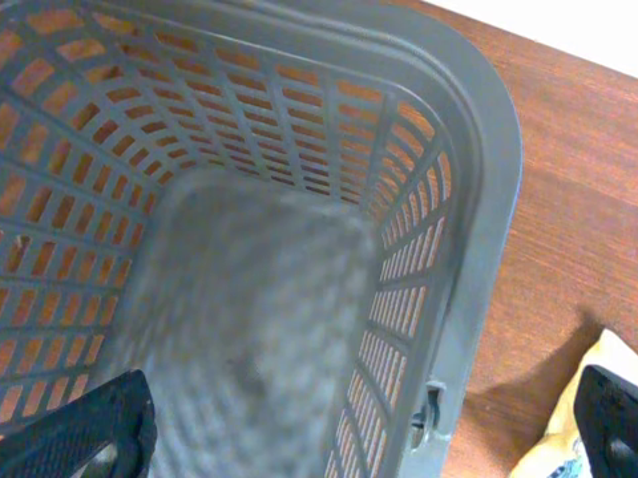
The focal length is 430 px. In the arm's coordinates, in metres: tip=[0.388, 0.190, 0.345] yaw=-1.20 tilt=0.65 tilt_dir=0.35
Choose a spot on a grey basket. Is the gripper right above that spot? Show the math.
Grey basket: pixel (310, 125)
Where the gripper would land: (360, 340)
Offset right in the image ≈ -0.035 m
Offset up in the image ≈ 0.145 m
Image right, in the arm's axes = (cos(yaw), sin(yaw)) = (cos(-1.20), sin(-1.20)) = (0.362, -0.932)
Image up, in the arm's axes = (-sin(yaw), cos(yaw)) = (0.932, 0.362)
Move = offset right × image right + offset up × image up = -0.035 × (0.362, -0.932) + 0.145 × (0.932, 0.362) = (0.122, 0.085) m
Goal = tip + move = (0.388, 0.190) + (0.122, 0.085) = (0.510, 0.275) m
Length of the move = √(0.122² + 0.085²) = 0.149 m
Lined up (within 0.02 m)? 0.149 ≥ 0.02, so no
